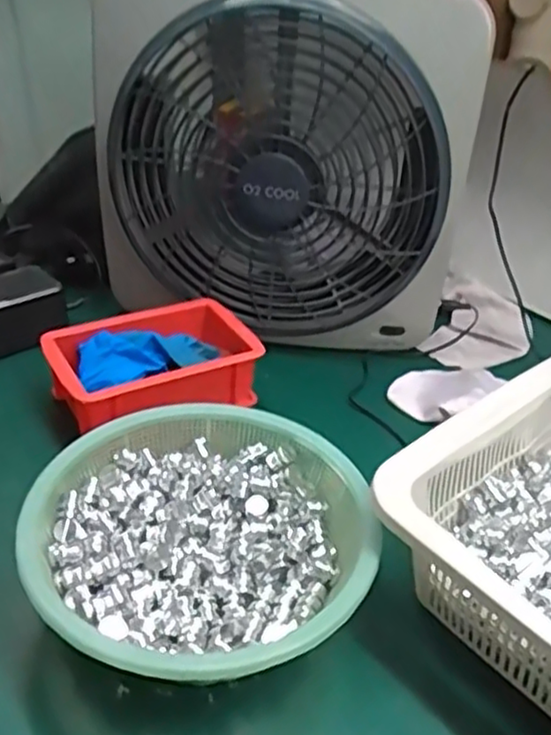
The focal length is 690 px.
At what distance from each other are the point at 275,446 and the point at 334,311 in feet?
0.698

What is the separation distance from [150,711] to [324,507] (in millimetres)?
149

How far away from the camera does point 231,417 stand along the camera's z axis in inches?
17.98

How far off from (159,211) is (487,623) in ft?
1.375

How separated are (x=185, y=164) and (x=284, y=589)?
0.348 meters

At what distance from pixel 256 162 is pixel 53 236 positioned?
0.995 feet

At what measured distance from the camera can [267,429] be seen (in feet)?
1.488

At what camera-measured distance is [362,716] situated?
359 millimetres

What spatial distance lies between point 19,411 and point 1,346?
0.204ft

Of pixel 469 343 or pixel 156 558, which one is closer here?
pixel 156 558

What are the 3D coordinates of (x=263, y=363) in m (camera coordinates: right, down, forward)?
(-0.011, -0.004, 0.640)

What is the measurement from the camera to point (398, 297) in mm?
597

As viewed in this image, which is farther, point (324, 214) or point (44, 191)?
point (44, 191)

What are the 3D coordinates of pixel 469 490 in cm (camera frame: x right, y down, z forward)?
(11.9, 7.6, 42.1)

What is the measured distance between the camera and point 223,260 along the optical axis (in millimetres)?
600

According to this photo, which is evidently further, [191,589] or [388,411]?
[388,411]

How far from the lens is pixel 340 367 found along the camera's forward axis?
635 millimetres

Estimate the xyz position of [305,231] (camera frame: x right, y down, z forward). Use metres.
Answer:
(0.025, -0.112, 0.574)

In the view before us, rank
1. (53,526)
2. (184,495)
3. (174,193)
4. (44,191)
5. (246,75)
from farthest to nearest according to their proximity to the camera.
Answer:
(44,191), (174,193), (246,75), (184,495), (53,526)

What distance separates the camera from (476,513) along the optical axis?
410 millimetres

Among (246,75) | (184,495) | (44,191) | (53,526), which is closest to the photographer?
(53,526)

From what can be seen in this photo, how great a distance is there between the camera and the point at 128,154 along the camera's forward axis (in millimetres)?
577

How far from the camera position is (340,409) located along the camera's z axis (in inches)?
24.81
